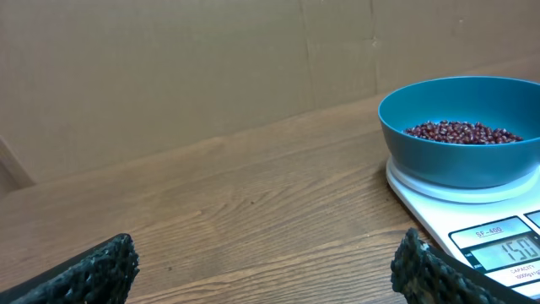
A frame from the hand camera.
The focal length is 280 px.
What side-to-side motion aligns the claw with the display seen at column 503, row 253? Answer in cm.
19.3cm to the right
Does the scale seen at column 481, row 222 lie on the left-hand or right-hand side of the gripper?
right
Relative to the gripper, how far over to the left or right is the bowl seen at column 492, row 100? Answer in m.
0.266m to the right
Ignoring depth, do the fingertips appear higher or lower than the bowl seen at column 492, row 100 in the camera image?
lower
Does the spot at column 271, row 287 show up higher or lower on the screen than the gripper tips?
lower
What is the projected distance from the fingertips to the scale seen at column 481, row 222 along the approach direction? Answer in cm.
about 12.7cm
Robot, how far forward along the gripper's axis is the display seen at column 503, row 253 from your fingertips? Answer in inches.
about 3.7in
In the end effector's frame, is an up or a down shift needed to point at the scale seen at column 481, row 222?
down
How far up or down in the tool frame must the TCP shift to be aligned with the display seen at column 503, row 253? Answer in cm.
10.2cm down
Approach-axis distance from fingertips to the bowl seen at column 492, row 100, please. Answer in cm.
about 25.0cm
